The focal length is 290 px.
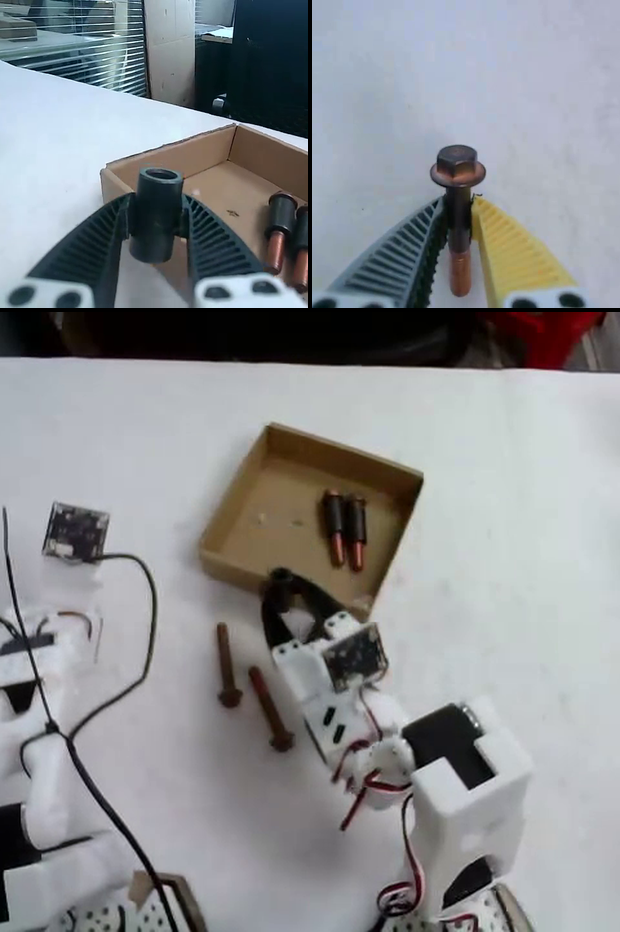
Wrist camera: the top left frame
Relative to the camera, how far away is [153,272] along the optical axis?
17.5 cm

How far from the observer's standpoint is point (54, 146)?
1.081 ft

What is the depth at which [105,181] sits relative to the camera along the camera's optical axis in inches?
7.35

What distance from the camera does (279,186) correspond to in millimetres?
247

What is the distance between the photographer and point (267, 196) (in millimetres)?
235

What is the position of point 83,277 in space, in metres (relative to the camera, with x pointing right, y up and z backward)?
(-0.019, -0.033, -0.079)

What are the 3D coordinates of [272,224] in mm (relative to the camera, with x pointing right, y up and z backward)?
(77, -46, -187)

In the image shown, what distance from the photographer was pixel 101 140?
346 millimetres

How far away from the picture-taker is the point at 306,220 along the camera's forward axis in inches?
7.32

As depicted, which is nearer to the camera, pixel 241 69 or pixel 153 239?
pixel 153 239

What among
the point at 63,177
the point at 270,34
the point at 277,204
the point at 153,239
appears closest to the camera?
the point at 153,239

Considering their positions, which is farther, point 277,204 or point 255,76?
point 255,76

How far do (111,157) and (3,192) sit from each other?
4.08 inches

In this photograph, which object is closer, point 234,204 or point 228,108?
point 234,204

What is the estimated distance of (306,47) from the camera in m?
0.534

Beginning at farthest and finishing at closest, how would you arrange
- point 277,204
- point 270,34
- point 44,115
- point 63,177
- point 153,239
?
point 270,34, point 44,115, point 63,177, point 277,204, point 153,239

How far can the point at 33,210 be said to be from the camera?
234mm

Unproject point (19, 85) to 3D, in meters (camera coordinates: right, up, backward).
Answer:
(-0.241, 0.123, -0.531)

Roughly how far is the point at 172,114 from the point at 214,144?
17.2 cm

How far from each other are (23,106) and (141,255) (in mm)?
386

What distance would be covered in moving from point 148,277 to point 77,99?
1.179ft

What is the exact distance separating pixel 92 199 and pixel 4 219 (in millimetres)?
65

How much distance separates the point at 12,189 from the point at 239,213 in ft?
0.630
